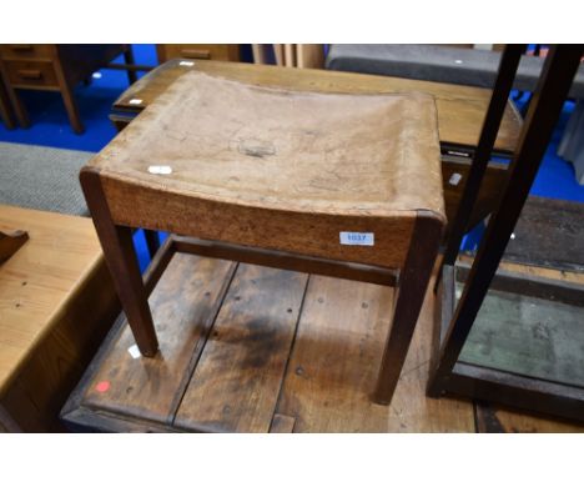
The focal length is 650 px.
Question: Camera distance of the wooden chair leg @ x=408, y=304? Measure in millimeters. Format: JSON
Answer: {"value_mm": 905}

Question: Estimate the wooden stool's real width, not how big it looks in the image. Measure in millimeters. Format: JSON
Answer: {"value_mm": 461}

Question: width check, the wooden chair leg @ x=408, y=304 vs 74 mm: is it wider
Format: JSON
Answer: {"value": false}

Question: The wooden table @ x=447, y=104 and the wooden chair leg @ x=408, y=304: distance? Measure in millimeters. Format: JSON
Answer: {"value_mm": 680}

